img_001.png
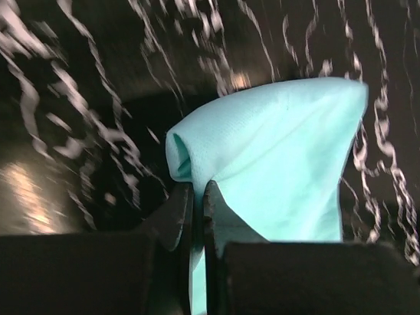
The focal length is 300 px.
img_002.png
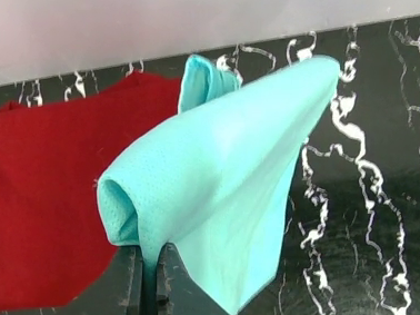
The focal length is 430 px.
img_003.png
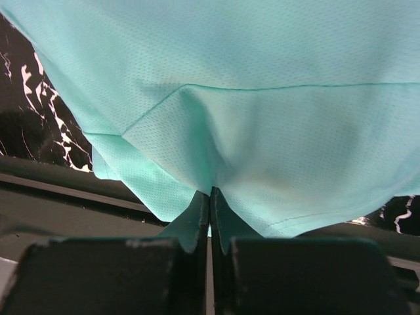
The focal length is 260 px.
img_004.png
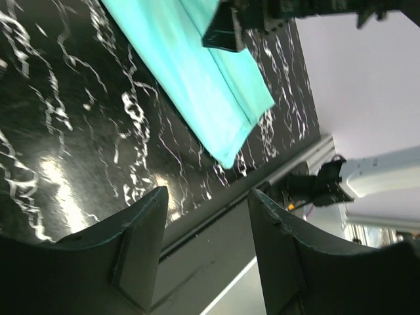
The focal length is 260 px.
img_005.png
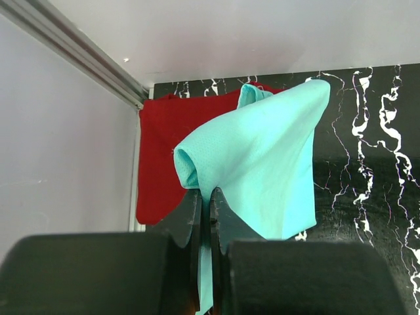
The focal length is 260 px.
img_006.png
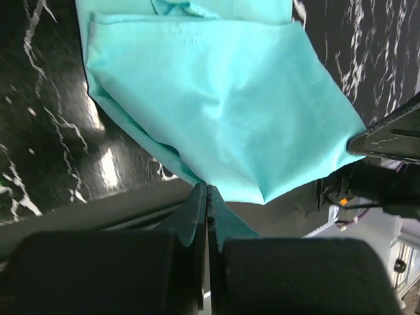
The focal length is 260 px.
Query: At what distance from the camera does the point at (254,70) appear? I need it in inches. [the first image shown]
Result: 10.4
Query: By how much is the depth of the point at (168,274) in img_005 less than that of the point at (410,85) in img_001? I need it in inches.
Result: 12.2
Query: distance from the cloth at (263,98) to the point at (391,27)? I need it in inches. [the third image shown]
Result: 2.3
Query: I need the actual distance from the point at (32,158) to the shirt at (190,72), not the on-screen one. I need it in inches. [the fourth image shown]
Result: 10.1
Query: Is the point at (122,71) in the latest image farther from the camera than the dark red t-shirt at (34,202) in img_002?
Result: No.
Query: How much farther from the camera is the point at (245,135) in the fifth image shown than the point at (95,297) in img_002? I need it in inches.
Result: 2.6
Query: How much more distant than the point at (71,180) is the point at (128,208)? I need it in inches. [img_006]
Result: 1.3
